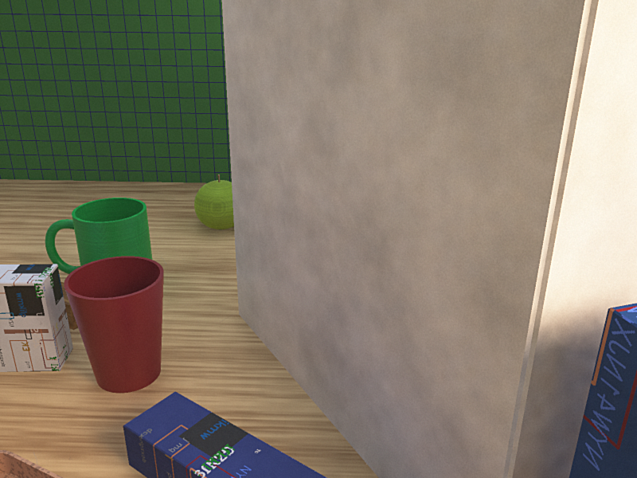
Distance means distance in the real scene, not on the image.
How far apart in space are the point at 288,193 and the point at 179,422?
0.604 ft

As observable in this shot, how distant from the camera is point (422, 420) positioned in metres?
0.358

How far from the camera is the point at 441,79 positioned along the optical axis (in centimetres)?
28.6

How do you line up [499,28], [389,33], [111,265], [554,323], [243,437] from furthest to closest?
[111,265] → [243,437] → [389,33] → [554,323] → [499,28]

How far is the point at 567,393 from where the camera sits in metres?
0.300

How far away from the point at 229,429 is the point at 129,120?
0.699 m

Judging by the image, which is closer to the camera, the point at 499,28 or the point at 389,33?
the point at 499,28

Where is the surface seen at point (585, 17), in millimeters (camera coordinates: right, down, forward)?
(97, -80, 217)

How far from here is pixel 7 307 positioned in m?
0.504

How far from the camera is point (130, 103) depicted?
3.174ft

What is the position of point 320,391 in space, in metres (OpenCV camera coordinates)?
(0.002, 0.123, 0.481)

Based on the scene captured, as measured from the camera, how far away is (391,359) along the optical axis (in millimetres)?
376

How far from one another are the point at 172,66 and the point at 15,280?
53.8 centimetres

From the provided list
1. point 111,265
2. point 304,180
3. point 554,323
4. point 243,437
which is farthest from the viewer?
point 111,265

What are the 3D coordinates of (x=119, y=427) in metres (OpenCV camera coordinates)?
(-0.156, 0.147, 0.467)

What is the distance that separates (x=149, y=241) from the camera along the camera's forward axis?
0.653m

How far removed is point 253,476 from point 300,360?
14.0 cm

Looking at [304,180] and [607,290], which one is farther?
[304,180]

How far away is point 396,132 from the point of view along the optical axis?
32.6 cm

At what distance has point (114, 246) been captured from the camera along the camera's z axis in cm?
61.5

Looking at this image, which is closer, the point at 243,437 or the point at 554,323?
the point at 554,323

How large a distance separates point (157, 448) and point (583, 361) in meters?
0.270

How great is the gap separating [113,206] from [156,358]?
22.9cm
